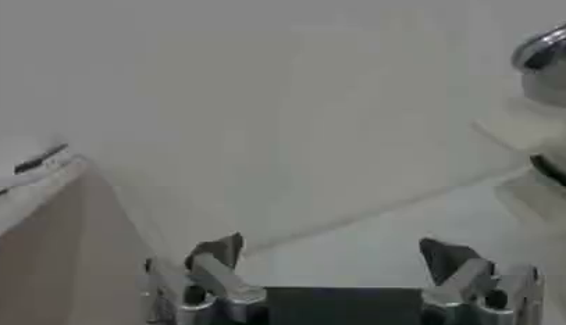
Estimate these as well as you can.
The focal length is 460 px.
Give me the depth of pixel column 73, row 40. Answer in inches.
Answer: 23.0
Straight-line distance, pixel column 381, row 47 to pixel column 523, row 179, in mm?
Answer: 308
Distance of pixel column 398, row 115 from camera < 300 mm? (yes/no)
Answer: No.
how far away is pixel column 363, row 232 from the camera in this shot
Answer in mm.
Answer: 619
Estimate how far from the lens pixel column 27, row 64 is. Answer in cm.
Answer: 59.2
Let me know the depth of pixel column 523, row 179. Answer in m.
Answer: 0.330
